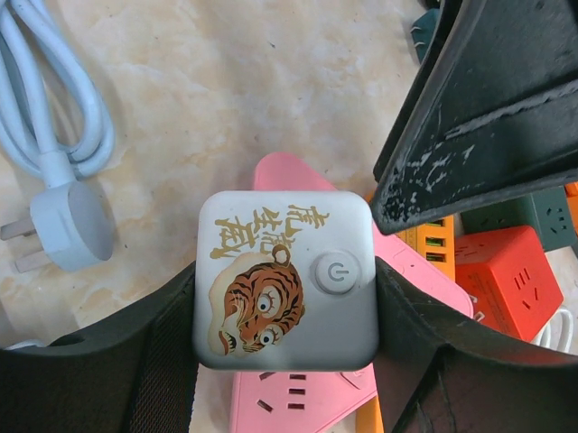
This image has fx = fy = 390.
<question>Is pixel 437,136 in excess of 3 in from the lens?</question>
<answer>yes</answer>
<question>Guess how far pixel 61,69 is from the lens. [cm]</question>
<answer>about 16.3 cm</answer>
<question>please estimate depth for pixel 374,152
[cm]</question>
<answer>about 28.1 cm</answer>
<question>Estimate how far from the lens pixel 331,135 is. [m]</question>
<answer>about 0.265 m</answer>
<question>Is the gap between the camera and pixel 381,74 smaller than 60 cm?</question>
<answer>yes</answer>
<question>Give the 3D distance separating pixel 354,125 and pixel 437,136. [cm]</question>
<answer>about 16.5 cm</answer>
